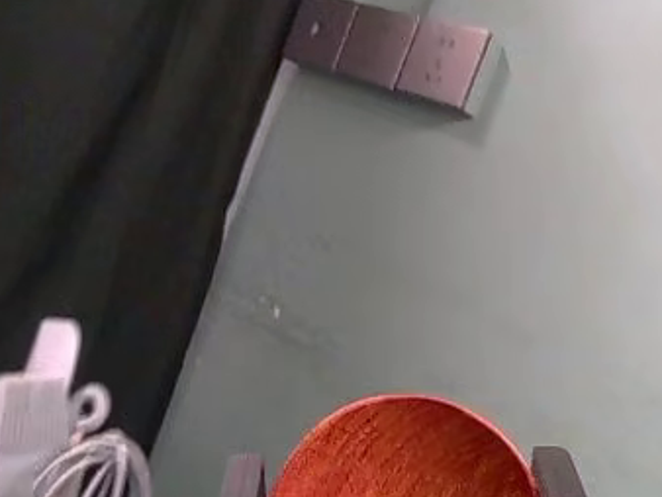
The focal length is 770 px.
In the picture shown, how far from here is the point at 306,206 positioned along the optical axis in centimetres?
94.9

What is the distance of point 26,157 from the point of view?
33.92 inches

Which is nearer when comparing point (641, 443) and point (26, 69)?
point (641, 443)

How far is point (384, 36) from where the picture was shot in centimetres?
85.6

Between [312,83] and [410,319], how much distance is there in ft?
1.067

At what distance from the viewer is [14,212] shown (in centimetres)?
87.7

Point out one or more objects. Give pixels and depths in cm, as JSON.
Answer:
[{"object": "socket strip", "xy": [386, 49], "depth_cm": 85.2}]

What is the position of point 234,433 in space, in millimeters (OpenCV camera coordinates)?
(-119, 227, 971)

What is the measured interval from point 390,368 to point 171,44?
1.506 ft

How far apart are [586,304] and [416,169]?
0.240 m

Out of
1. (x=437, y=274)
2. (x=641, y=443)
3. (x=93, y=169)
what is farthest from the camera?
(x=93, y=169)

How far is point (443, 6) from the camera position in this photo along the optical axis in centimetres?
86.5

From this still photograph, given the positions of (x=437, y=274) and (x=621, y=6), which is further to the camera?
(x=437, y=274)

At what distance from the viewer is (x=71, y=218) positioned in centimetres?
91.8

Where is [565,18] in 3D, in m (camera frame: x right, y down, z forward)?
(0.245, -0.241, 0.785)

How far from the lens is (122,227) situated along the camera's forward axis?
3.113 feet

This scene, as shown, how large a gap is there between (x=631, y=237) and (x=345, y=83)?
38.6 centimetres

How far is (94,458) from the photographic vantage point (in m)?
0.303
